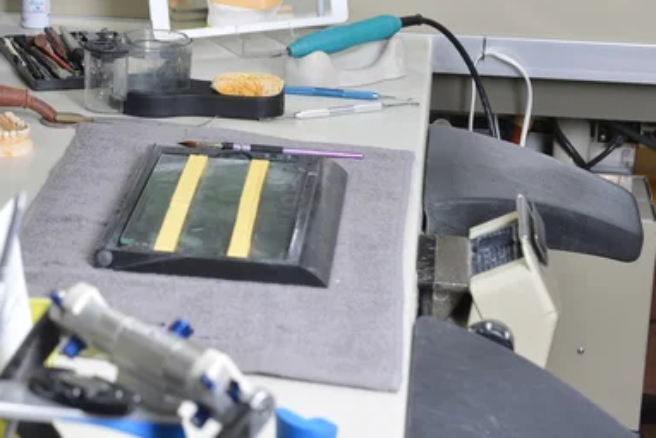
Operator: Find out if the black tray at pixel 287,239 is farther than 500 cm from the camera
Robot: no
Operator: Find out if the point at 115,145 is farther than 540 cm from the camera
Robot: no
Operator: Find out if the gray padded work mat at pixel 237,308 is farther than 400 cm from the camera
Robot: no
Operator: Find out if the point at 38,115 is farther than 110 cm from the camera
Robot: yes
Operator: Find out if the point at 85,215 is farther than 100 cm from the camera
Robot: yes
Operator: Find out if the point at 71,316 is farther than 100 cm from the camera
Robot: yes
